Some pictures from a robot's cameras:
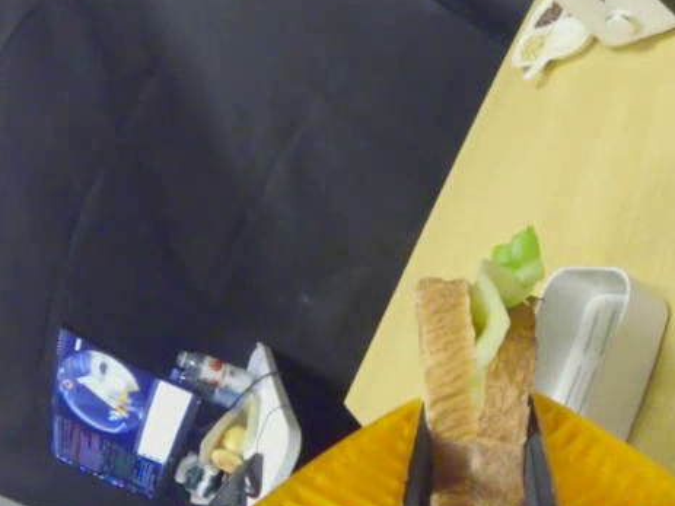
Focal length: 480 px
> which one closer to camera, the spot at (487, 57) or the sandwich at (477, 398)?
the sandwich at (477, 398)
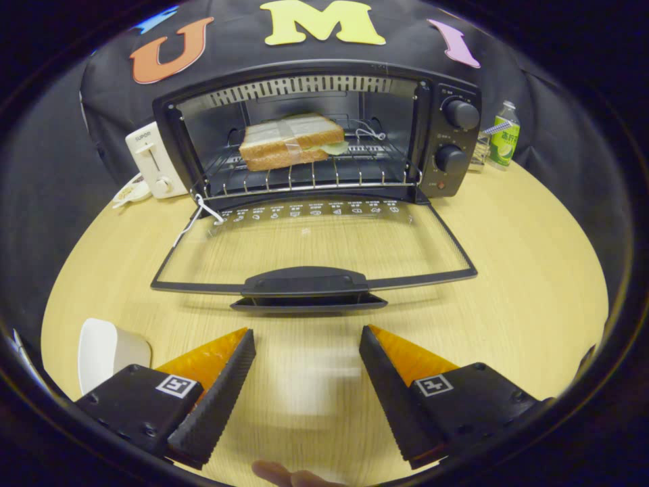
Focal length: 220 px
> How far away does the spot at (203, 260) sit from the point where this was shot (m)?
around 0.212 metres
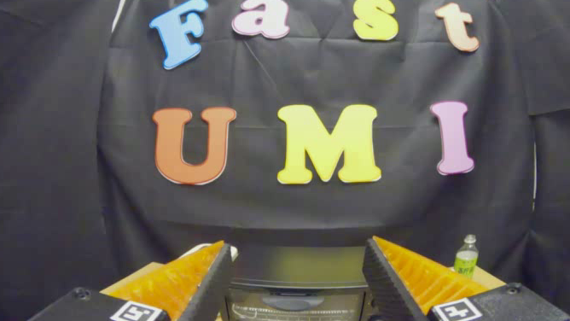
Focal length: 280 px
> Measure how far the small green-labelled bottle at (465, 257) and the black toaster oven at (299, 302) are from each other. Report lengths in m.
around 0.428 metres
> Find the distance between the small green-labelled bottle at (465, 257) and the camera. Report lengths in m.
around 0.533 metres
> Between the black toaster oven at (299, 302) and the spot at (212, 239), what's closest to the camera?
the black toaster oven at (299, 302)
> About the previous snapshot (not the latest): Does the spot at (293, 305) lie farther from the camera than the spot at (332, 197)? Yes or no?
no
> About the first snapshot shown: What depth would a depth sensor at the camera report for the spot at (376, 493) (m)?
around 0.093 metres
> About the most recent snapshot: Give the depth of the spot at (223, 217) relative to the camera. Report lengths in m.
around 0.892 metres
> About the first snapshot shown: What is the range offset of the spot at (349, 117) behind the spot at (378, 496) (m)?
around 0.771 metres
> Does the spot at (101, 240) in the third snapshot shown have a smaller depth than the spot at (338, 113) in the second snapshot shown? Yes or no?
no
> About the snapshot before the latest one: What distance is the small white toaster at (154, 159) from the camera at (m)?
around 0.245 metres
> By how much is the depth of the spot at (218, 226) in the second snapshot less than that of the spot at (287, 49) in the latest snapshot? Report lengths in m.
0.740 metres
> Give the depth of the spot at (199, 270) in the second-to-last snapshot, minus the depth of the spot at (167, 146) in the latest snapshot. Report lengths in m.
-0.751 metres
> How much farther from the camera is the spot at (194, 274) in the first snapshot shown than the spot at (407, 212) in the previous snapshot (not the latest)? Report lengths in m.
0.648 metres
